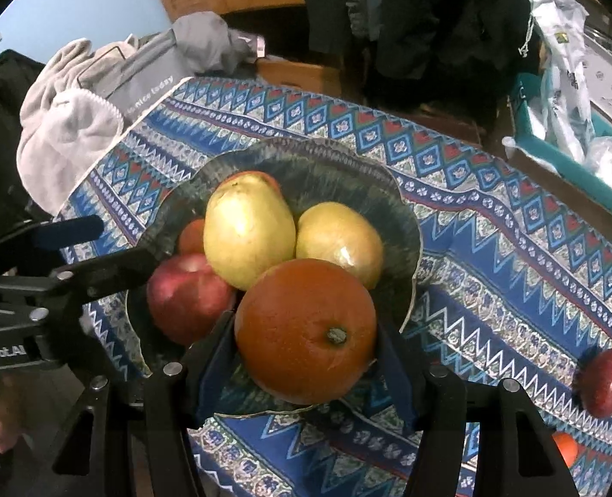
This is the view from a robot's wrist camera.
Operator: Distance between the apple located at <186, 296> and the bowl located at <406, 248> please
Robot: About 15.5 centimeters apart.
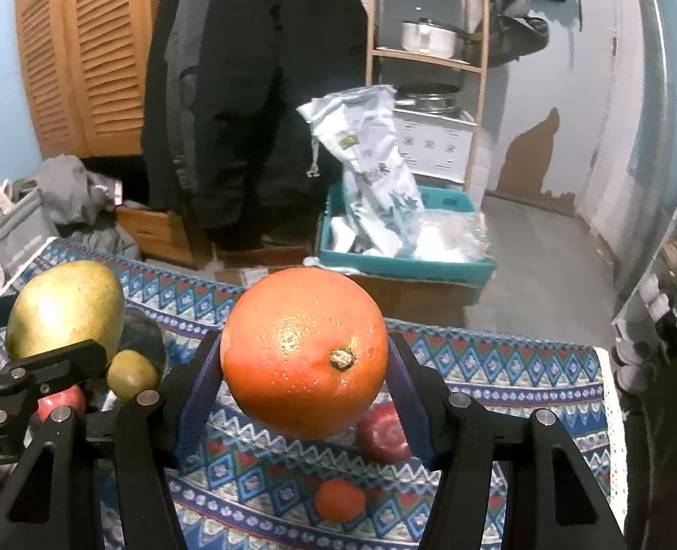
Operator: Distance between the red apple located at <380, 431> and the small orange located at <340, 499> please
Robot: About 7.9 centimeters apart.
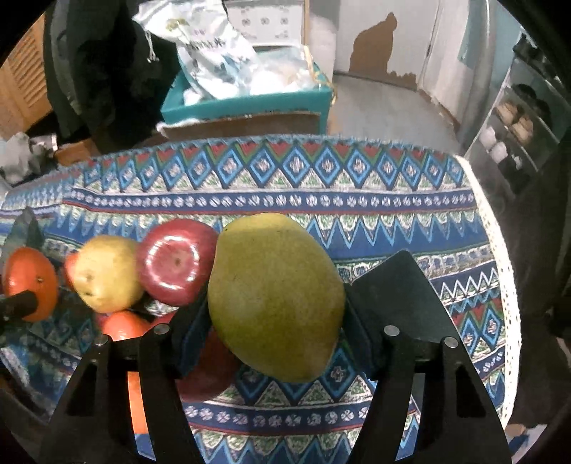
Operator: Distance between the pear located at <274, 296> and point <267, 180> please
Robot: About 17.3 centimeters apart.
